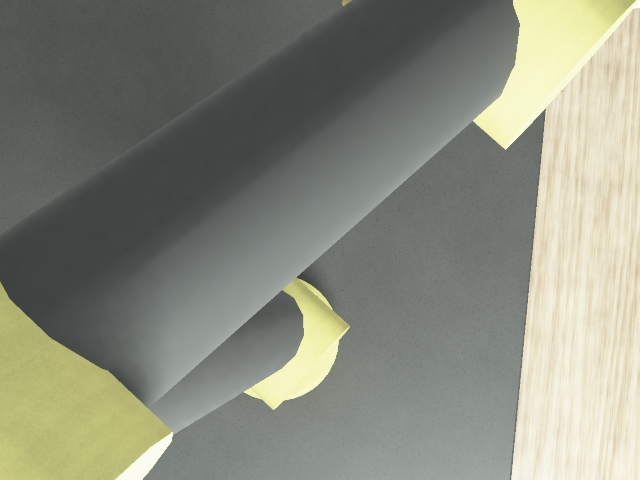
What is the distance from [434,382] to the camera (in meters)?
1.10

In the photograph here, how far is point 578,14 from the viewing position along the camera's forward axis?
46.7 cm

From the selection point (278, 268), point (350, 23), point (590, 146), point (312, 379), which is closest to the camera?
point (278, 268)

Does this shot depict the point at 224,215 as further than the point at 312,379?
No

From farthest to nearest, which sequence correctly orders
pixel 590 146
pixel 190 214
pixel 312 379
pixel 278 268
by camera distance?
pixel 590 146, pixel 312 379, pixel 278 268, pixel 190 214

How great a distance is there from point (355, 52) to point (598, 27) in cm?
11.5

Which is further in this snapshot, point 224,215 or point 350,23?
point 350,23

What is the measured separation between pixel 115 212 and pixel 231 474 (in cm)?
78.6

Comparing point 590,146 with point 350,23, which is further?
point 590,146

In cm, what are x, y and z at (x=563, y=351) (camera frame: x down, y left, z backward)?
(17.5, -38.2, -180.8)

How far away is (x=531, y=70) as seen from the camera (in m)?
0.47

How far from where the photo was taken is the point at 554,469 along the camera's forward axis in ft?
5.85

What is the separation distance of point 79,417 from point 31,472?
2.0cm

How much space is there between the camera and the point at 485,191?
1125 mm

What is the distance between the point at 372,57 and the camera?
16.31 inches

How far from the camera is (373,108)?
15.90 inches

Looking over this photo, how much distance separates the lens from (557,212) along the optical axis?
72.37 inches

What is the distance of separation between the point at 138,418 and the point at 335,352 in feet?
2.53

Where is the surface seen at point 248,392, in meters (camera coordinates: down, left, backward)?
(0.141, 0.066, -1.067)

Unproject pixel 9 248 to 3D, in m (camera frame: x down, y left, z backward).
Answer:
(0.002, 0.088, -0.326)

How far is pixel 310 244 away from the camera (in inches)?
15.11

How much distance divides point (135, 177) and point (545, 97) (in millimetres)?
195

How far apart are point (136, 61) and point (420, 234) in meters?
0.33
